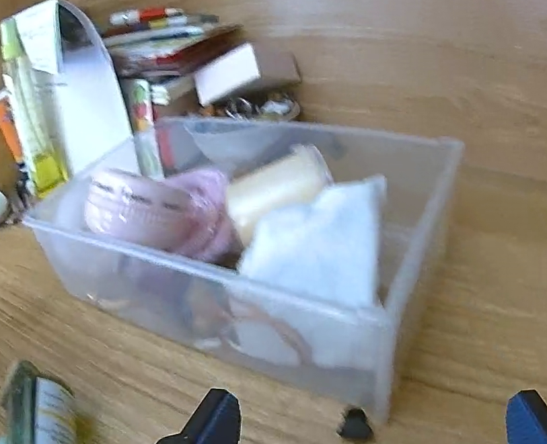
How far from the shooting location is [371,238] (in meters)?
0.195

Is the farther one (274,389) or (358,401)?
(274,389)

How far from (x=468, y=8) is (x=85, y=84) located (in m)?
0.365

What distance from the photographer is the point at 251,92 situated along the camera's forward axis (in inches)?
15.23

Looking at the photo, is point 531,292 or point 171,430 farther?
point 531,292

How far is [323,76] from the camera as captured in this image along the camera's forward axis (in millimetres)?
401

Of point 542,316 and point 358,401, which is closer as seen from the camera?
point 358,401

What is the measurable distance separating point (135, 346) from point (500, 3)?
381 millimetres

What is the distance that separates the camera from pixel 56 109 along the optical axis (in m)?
0.430

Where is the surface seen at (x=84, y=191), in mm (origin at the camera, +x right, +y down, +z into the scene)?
(-135, -26, 275)

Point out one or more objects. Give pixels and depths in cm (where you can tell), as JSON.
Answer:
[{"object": "dark green bottle", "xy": [42, 429], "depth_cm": 16.0}, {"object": "clear plastic bin", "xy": [418, 221]}]

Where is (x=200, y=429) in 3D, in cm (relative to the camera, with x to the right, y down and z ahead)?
(-1.8, 4.6, 8.5)

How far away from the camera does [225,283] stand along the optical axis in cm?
17.0

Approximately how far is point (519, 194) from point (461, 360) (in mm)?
204

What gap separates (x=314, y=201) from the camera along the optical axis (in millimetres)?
228

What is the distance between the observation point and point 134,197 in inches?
8.13

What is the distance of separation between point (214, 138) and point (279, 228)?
172 millimetres

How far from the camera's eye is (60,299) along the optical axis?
0.975ft
